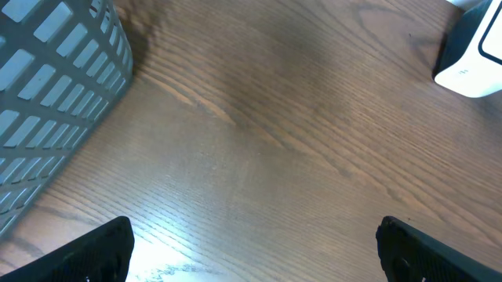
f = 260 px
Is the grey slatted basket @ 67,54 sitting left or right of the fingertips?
Left
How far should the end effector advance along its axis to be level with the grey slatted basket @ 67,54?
About 0.111 meters
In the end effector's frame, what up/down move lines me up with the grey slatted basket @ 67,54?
0.050 meters up
